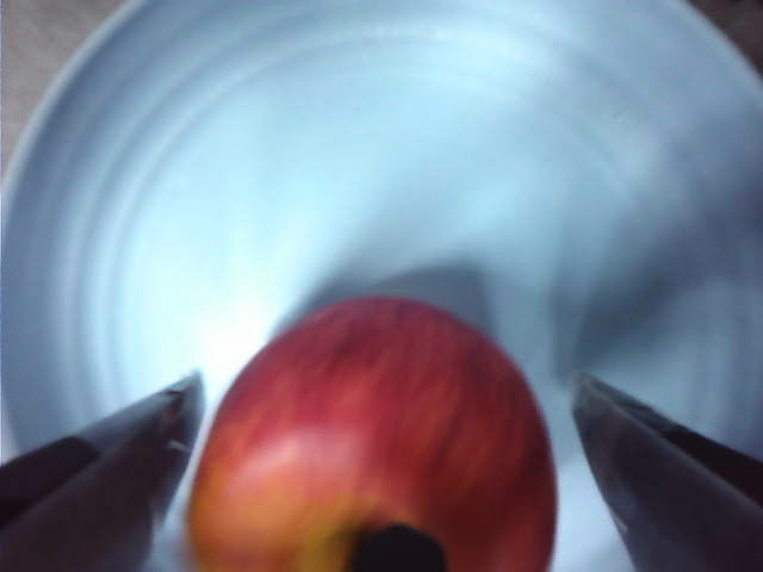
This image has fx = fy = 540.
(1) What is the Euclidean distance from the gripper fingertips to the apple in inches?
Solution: approximately 2.1 inches
